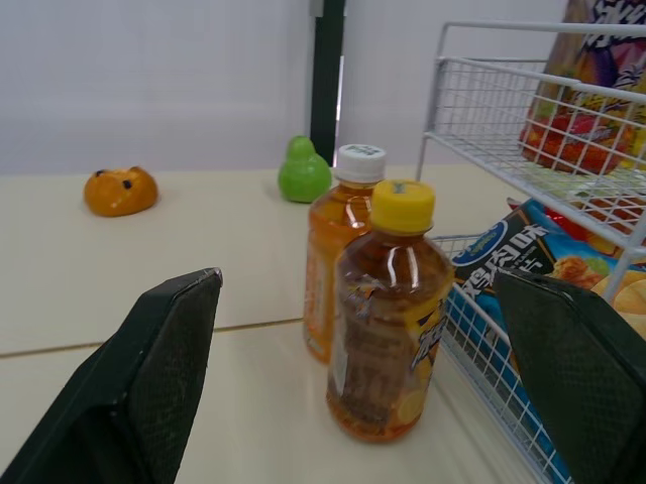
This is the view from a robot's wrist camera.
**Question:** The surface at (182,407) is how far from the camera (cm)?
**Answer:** 7.4 cm

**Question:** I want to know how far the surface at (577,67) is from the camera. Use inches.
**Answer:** 8.5 in

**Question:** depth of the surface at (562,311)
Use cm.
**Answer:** 7.4 cm

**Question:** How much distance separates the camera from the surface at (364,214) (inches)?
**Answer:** 9.3 in

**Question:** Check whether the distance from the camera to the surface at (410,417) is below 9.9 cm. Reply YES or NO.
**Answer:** NO

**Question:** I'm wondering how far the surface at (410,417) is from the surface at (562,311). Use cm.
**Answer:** 18.7 cm

